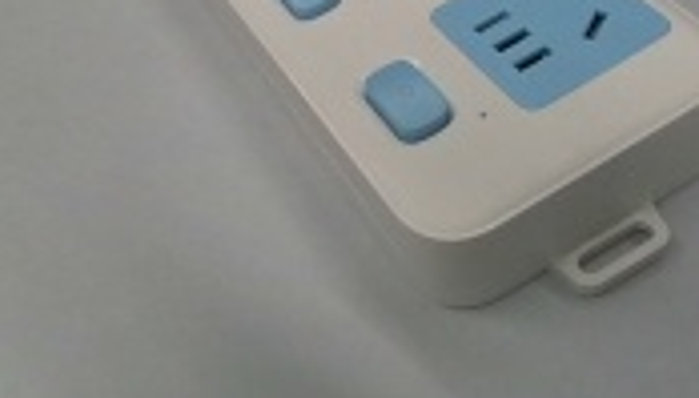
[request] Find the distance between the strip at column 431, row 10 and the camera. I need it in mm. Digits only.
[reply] 189
